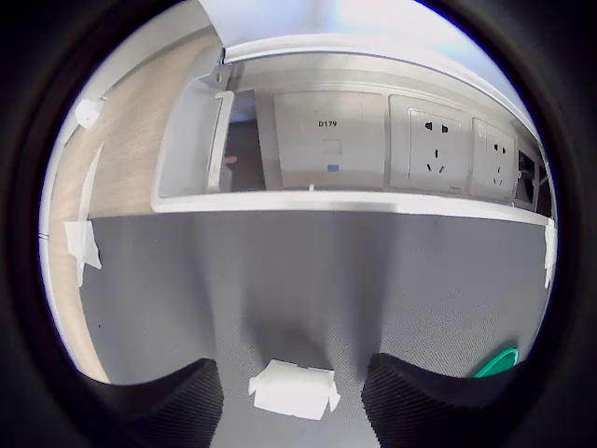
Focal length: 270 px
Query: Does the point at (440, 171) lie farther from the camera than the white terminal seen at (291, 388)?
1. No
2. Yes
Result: 2
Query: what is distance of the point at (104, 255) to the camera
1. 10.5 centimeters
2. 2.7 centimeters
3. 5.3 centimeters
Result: 1
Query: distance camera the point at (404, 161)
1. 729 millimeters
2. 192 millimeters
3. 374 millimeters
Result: 2
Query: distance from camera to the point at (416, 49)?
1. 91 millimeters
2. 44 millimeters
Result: 1
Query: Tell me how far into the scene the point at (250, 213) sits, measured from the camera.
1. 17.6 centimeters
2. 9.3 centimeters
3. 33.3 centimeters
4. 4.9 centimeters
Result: 2
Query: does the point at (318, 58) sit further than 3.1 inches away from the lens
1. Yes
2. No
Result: 1
